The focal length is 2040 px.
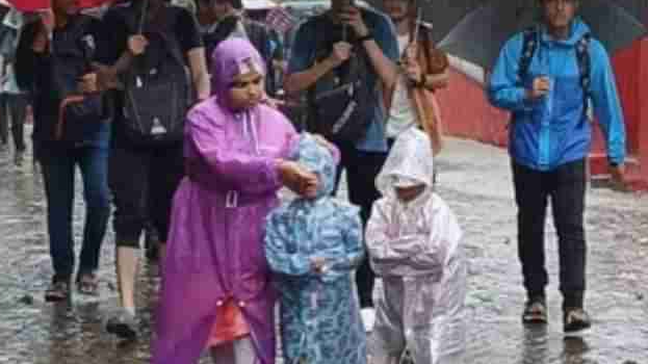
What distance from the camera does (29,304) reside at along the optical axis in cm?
1023

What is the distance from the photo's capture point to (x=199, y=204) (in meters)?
7.36

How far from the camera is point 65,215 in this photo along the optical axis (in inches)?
398

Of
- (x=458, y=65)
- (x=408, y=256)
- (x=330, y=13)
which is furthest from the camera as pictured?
(x=458, y=65)

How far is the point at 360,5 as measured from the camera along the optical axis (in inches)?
348

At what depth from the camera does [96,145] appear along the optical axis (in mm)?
9978

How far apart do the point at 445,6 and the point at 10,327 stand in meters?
2.55

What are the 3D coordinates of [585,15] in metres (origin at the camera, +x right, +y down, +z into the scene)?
(1.25, -0.80, 9.86)

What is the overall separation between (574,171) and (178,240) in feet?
8.90

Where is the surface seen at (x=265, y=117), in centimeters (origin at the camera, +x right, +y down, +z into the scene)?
(-21, -23, 732)

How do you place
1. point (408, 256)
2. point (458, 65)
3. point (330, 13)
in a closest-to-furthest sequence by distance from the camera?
1. point (408, 256)
2. point (330, 13)
3. point (458, 65)

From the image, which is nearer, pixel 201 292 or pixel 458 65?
pixel 201 292

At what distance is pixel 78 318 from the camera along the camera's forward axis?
9772mm

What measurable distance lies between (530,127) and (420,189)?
2.31m

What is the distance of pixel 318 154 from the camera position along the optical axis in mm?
7212

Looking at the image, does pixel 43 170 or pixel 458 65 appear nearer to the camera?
pixel 43 170

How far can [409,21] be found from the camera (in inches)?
368

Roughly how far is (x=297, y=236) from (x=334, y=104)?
1.90m

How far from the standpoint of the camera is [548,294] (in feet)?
34.7

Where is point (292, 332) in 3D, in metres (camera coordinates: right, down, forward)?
(-0.11, 0.52, 7.13)

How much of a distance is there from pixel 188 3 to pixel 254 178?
4.23 metres

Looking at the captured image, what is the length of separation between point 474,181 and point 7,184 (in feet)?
12.6

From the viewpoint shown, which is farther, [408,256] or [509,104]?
[509,104]
